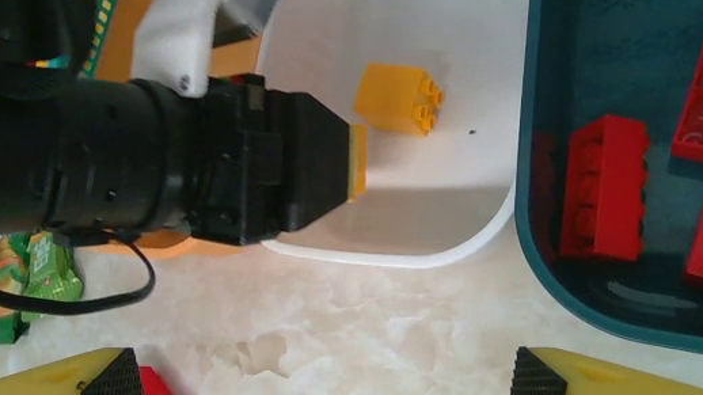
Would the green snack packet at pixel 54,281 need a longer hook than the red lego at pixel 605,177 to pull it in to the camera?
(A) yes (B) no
A
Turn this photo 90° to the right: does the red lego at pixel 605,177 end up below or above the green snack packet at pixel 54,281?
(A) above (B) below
B
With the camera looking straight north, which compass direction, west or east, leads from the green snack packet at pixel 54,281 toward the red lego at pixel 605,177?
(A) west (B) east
B
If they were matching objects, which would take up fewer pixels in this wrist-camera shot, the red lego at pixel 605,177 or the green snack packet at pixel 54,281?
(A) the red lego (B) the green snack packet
B
